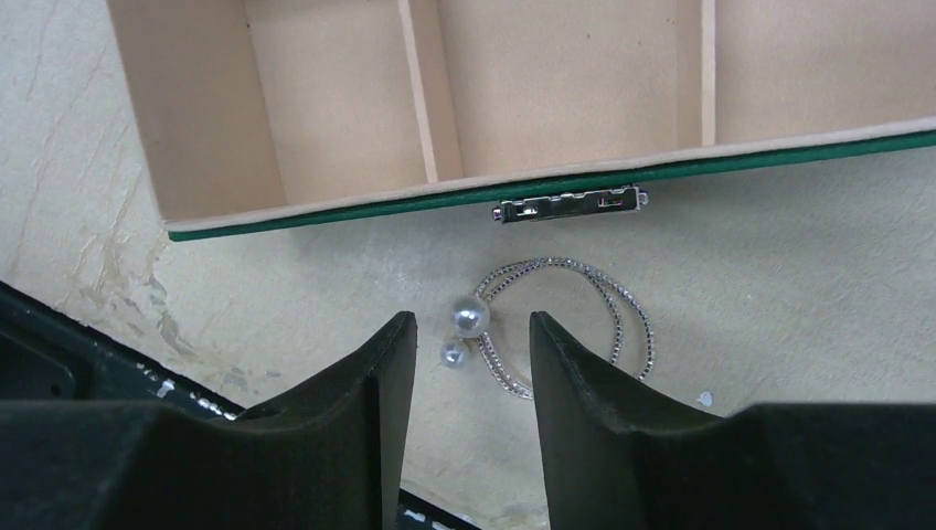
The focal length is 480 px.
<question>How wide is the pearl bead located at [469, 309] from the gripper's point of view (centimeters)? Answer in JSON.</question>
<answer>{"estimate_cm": 1.4}</answer>
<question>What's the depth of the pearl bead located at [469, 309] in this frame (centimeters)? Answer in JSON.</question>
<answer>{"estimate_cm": 17.2}</answer>
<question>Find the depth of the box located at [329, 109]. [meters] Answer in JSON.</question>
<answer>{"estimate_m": 0.173}</answer>
